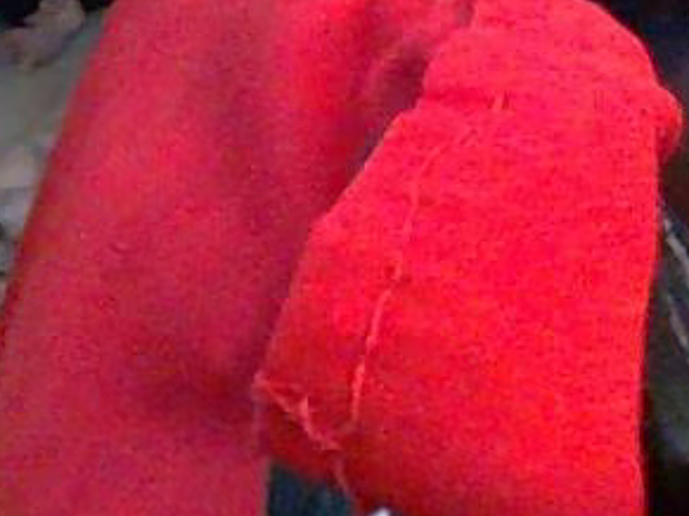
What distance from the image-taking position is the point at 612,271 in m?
0.06

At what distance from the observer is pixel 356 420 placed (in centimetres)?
5.6

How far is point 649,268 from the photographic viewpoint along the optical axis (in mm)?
61

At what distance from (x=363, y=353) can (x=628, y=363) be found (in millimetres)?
16

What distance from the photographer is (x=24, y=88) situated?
37.36 inches

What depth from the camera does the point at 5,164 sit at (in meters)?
0.88

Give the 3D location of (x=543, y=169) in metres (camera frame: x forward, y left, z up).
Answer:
(0.063, -0.013, 0.006)

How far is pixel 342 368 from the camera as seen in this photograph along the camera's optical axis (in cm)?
5.7

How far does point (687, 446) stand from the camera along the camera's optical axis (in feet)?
0.19

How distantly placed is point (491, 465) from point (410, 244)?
0.56 inches

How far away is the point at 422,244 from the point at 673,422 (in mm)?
19

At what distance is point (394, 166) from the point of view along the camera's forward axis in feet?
0.21

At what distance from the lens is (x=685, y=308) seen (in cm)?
6.1

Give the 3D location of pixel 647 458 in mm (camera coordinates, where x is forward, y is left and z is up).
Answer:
(58, -18, -12)

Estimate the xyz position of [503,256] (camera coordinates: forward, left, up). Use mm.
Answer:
(59, -10, 0)
